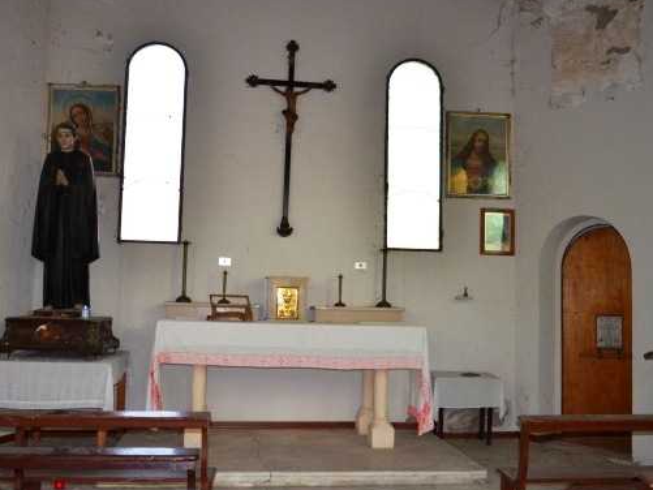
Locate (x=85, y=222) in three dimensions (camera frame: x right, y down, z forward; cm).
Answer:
(-234, -22, 695)

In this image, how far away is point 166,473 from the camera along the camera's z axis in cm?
370

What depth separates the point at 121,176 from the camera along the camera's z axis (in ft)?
25.5

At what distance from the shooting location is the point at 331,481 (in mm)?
5532

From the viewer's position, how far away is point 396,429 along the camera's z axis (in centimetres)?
767

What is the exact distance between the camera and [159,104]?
794 cm

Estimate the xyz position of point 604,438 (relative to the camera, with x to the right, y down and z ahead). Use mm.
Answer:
(2965, 2066, 7702)

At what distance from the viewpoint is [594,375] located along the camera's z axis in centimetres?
771

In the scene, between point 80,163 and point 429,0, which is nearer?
point 80,163

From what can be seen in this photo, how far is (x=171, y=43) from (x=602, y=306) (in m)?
5.53

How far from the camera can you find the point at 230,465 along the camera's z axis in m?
5.71

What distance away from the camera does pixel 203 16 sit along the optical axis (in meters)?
7.98

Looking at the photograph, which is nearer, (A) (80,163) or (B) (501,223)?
(A) (80,163)

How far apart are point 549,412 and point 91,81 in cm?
615

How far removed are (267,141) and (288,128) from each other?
31cm

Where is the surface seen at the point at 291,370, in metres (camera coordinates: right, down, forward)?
(-0.38, 1.35, 7.74)

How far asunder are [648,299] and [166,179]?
509 centimetres

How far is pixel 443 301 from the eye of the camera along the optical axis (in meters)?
8.07

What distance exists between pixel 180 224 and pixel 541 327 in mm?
4088

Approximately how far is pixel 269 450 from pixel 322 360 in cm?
95
